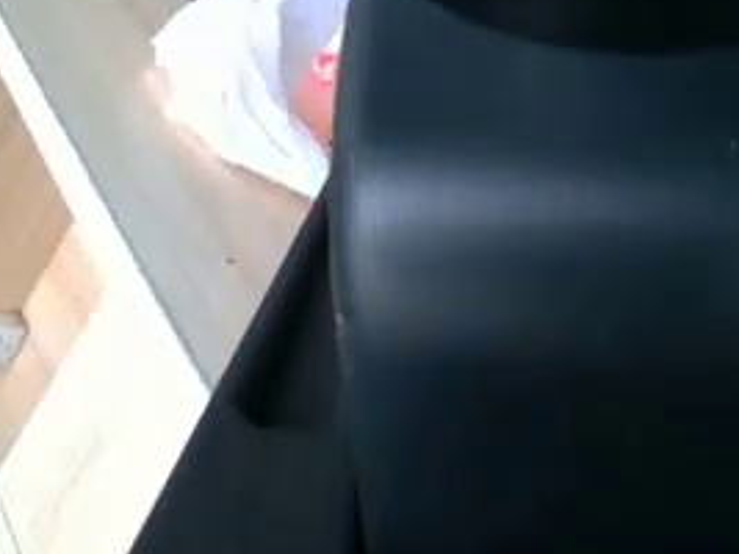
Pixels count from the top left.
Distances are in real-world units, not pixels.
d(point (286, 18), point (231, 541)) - 61.0 cm.
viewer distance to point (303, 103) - 63.4 cm.
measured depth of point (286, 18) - 64.9 cm.
